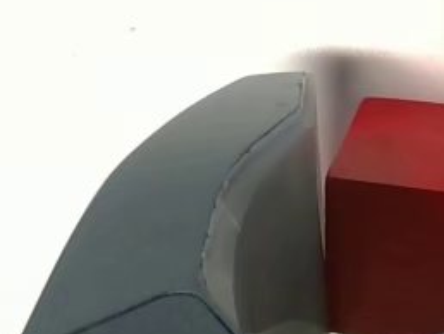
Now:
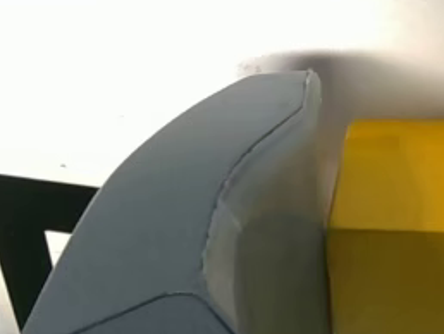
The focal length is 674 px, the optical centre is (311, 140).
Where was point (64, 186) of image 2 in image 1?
out of view
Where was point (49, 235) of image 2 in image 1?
out of view
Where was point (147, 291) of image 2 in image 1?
on the gripper
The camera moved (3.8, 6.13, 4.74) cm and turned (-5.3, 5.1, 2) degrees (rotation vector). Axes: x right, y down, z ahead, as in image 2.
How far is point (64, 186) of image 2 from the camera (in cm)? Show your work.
Match in image 1: out of view, so can't triangulate
Estimated depth ~ 18.2 cm
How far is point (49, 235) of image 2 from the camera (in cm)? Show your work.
Match in image 1: out of view, so can't triangulate
Estimated depth ~ 19.3 cm
